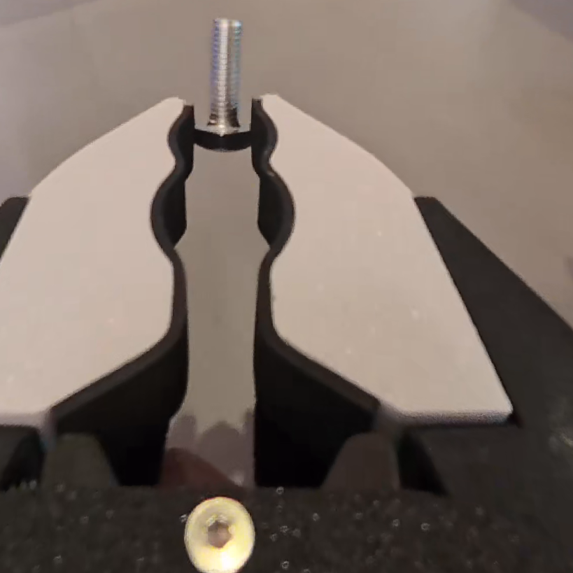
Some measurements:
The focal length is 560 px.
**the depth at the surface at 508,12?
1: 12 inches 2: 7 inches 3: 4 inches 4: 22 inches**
1

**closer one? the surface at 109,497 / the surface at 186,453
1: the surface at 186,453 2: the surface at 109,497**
2

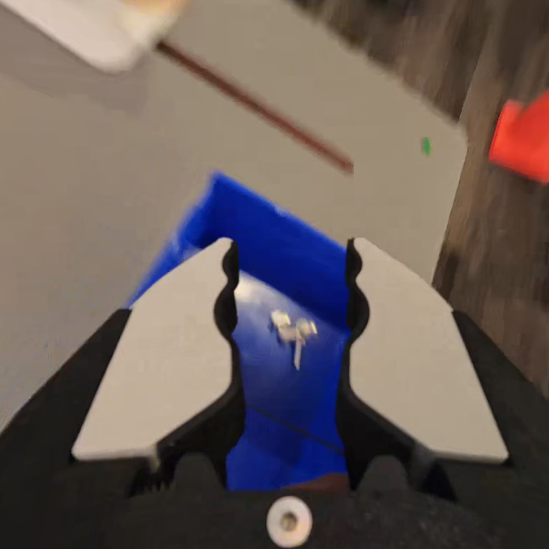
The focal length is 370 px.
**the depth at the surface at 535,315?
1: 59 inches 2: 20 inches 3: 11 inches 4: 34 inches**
1

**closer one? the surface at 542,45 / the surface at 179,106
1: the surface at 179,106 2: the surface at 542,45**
1

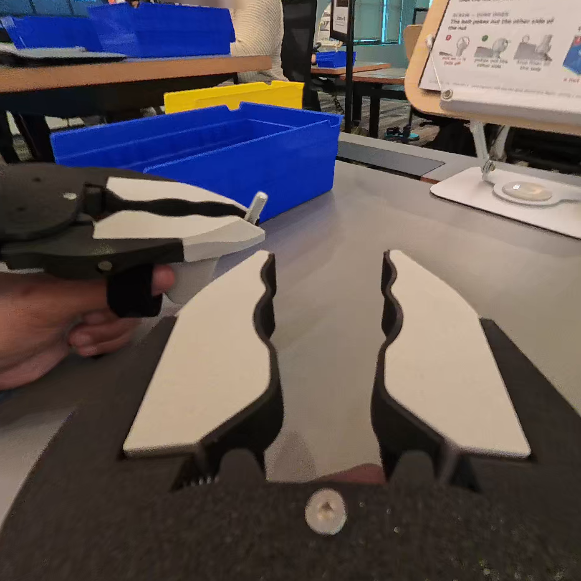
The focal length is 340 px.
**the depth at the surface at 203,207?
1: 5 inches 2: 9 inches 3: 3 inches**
2

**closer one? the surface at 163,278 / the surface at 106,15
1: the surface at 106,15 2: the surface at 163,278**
2

